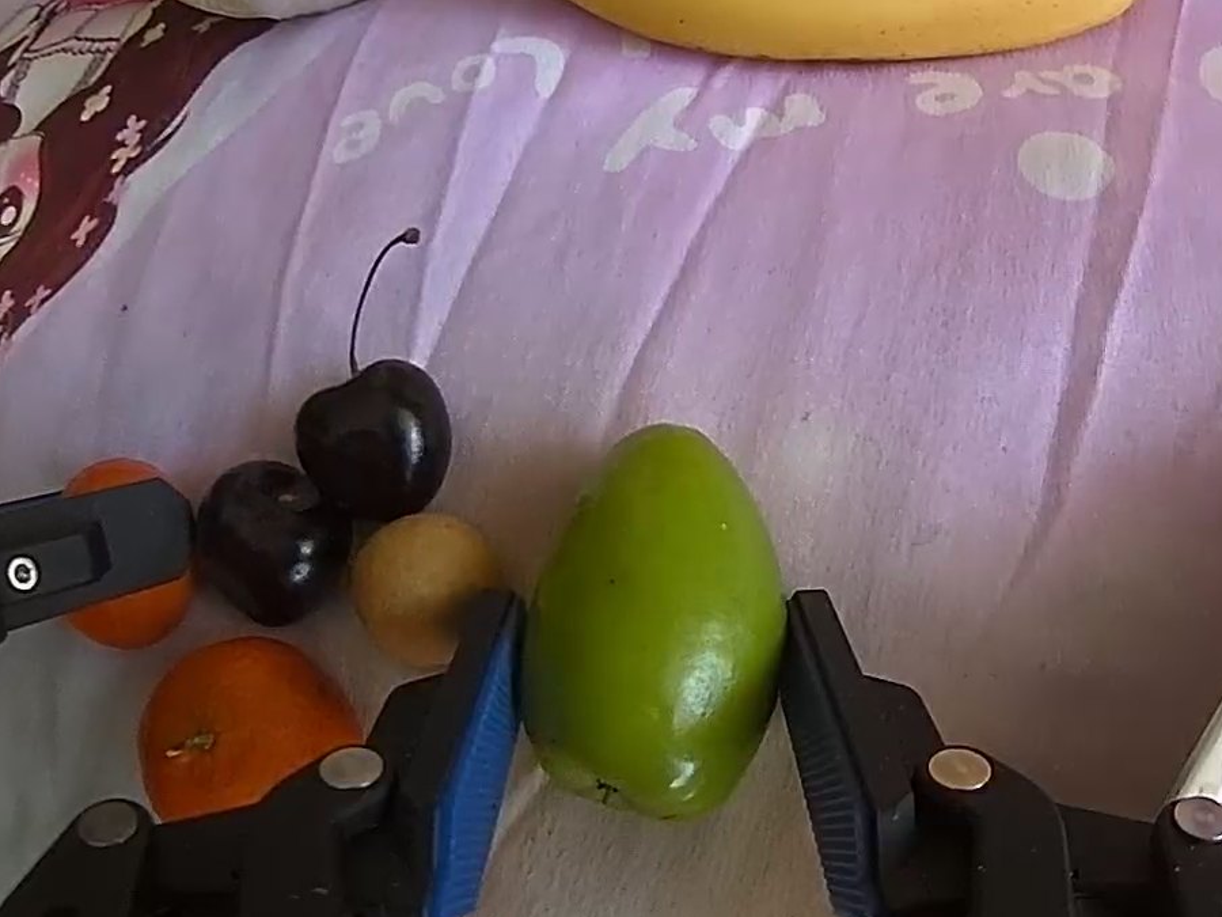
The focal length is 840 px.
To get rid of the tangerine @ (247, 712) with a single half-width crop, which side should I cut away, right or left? Left.
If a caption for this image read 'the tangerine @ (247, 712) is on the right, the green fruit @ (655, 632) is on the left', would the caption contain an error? Yes.
